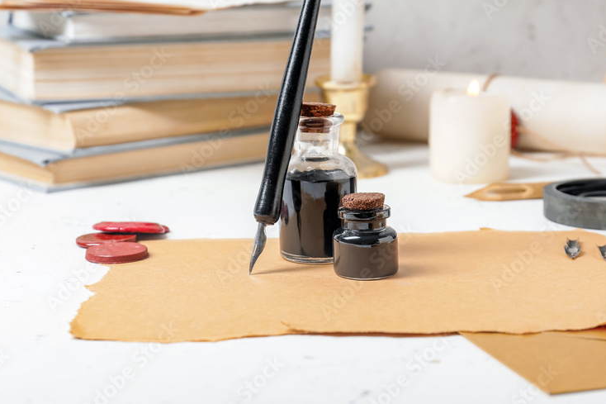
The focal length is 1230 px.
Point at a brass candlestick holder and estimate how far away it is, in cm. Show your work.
Pixel: (352, 116)
Opposite edges: (342, 83), (368, 178)
Span in pixels = √((368 - 342)² + (178 - 83)²) = 98 px
Actual span ≈ 6.6 cm
Depth = focal length · actual span / span in pixels = 1230 · 6.6 / 98 = 82.8 cm
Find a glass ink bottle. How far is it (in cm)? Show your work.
Pixel: (314, 186)
Opposite edges: (305, 262), (324, 103)
Span in pixels = √((324 - 305)² + (262 - 103)²) = 160 px
Actual span ≈ 7.9 cm
Depth = focal length · actual span / span in pixels = 1230 · 7.9 / 160 = 60.7 cm
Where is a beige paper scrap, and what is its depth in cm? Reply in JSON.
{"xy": [385, 304], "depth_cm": 55.2}
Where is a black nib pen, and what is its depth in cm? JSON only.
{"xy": [289, 108], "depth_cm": 58.2}
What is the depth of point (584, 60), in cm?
106.7
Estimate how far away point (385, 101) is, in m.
0.943
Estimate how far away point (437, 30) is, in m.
1.030
